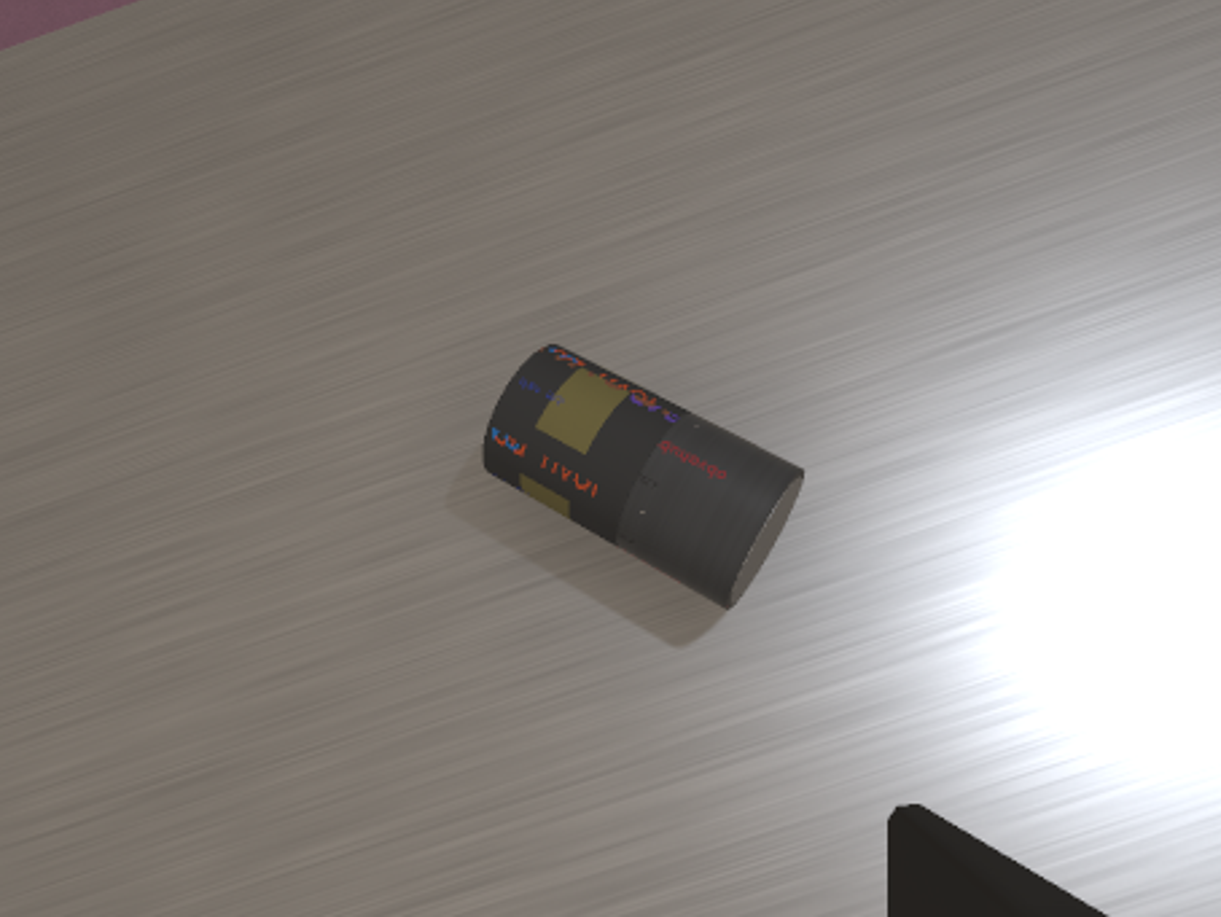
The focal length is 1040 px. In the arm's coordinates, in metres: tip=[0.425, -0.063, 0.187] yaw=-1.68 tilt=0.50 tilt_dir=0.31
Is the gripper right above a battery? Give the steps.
Battery: pixel (641, 471)
Where the gripper would land: (548, 898)
Error right in the picture ≈ 0.028 m
Error up in the picture ≈ 0.076 m
Picture right, in the arm's axes = (cos(yaw), sin(yaw)) = (cos(-1.68), sin(-1.68)) = (-0.109, -0.994)
Picture up, in the arm's axes = (-sin(yaw), cos(yaw)) = (0.994, -0.109)
Move = error right * picture right + error up * picture up = 0.028 * (-0.109, -0.994) + 0.076 * (0.994, -0.109) = (0.072, -0.036) m
New position = tip + move = (0.425, -0.063) + (0.072, -0.036) = (0.497, -0.099) m
Length of the move = sqrt(0.072^2 + (-0.036)^2) = 0.080 m
Lined up (within 0.02 m)? 0.080 >= 0.02, so no
